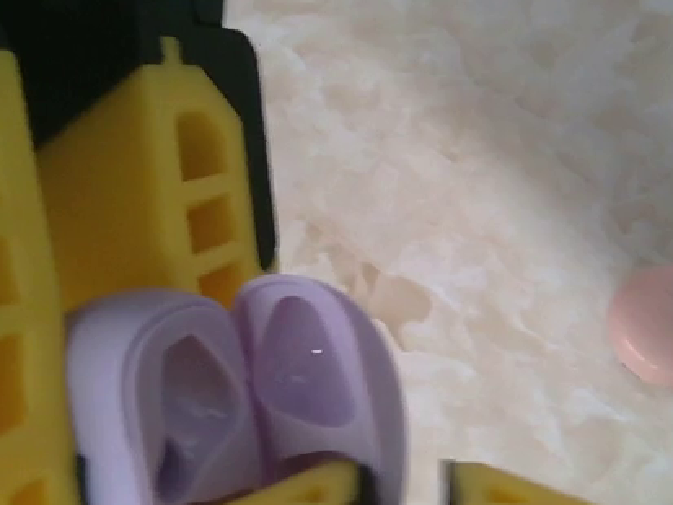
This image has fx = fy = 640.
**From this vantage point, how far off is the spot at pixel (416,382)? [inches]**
10.8 in.

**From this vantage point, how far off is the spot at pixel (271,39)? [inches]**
14.5 in.

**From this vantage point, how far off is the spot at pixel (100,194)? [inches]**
3.8 in.

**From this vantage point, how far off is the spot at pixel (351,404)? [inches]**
3.3 in.

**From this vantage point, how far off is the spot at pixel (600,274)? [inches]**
10.5 in.

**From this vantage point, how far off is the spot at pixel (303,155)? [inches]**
13.1 in.

